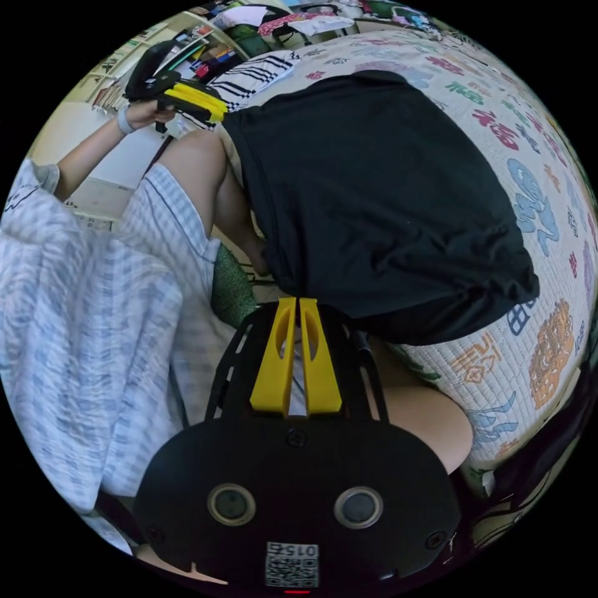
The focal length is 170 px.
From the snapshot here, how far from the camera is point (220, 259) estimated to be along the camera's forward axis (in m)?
0.225

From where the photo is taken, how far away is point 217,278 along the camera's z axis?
22.2 centimetres
